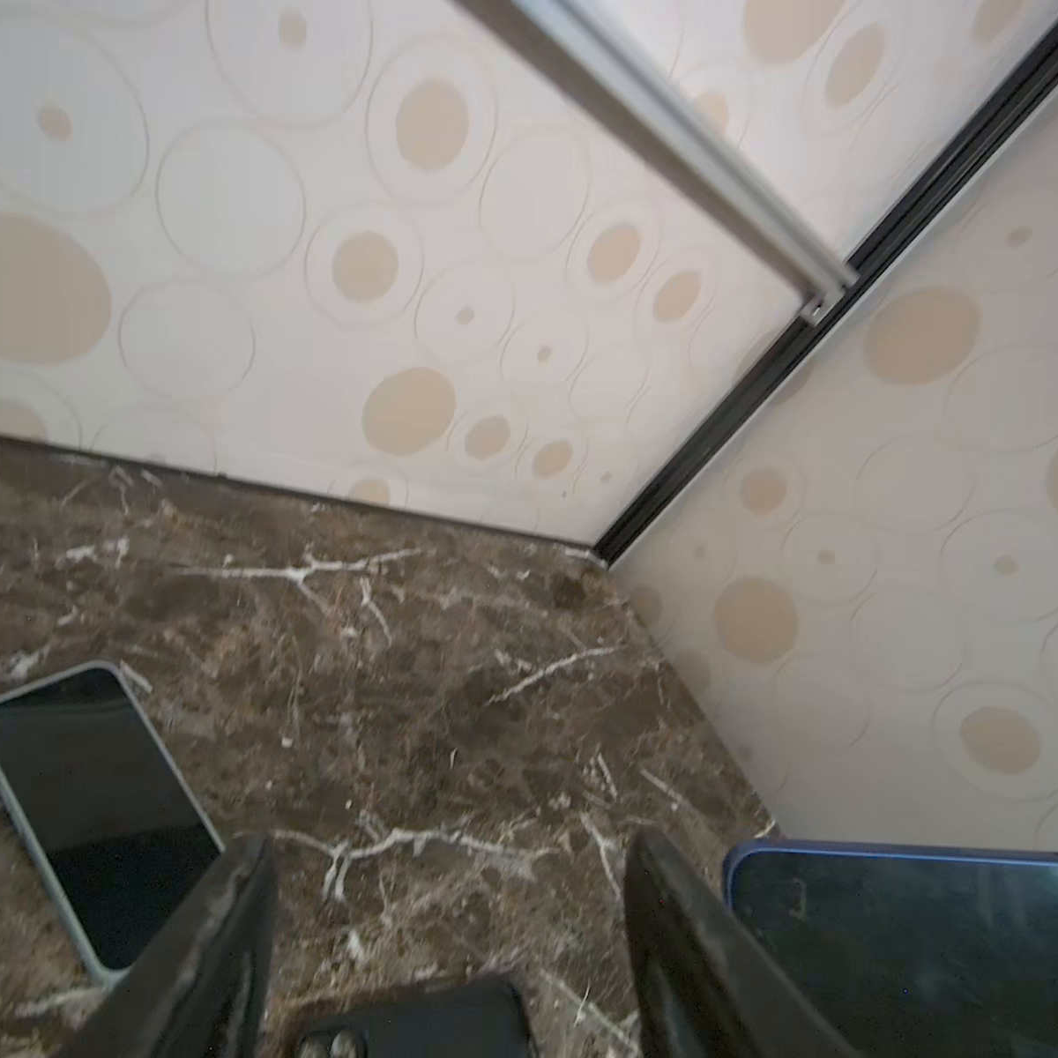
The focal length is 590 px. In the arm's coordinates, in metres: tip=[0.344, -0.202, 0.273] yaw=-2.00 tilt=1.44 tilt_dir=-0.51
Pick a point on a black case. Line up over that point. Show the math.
Black case: at (424, 1022)
Going straight down, the gripper lands: below the image
Offset right in the image ≈ 0.149 m
Offset up in the image ≈ 0.071 m
Image right, in the arm's axes = (cos(yaw), sin(yaw)) = (cos(-2.00), sin(-2.00)) = (-0.416, -0.909)
Image up, in the arm's axes = (-sin(yaw), cos(yaw)) = (0.909, -0.416)
Move = offset right × image right + offset up × image up = 0.149 × (-0.416, -0.909) + 0.071 × (0.909, -0.416) = (0.003, -0.165) m
Target = tip + move = (0.344, -0.202) + (0.003, -0.165) = (0.347, -0.367) m
Length of the move = √(0.003² + (-0.165)²) = 0.165 m
Lined up before the move (within 0.02 m)? 0.165 ≥ 0.02, so no
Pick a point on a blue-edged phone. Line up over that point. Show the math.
Blue-edged phone: at (1019, 951)
Going straight down, the gripper lands: below the image
Offset right in the image ≈ 0.179 m
Offset up in the image ≈ 0.019 m
Image right, in the arm's axes = (cos(yaw), sin(yaw)) = (cos(-2.00), sin(-2.00)) = (-0.416, -0.909)
Image up, in the arm's axes = (-sin(yaw), cos(yaw)) = (0.909, -0.416)
Move = offset right × image right + offset up × image up = 0.179 × (-0.416, -0.909) + 0.019 × (0.909, -0.416) = (-0.057, -0.171) m
Target = tip + move = (0.344, -0.202) + (-0.057, -0.171) = (0.287, -0.373) m
Length of the move = √((-0.057)² + (-0.171)²) = 0.180 m
Lined up before the move (within 0.02 m)? 0.180 ≥ 0.02, so no
